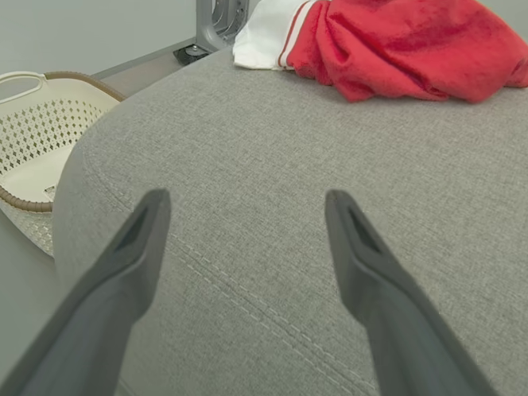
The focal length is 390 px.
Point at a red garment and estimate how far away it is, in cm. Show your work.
Position in the image: (424, 47)
Endpoints: (295, 41), (525, 43)
Size in pixels = sqrt((525 - 295)^2 + (43 - 41)^2) = 230 px
True size ≈ 16.6 cm
Depth = focal length * true size / size in pixels = 390 * 16.6 / 230 = 28.1 cm
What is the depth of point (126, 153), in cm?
26.1
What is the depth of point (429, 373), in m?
0.061
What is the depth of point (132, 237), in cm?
8.6
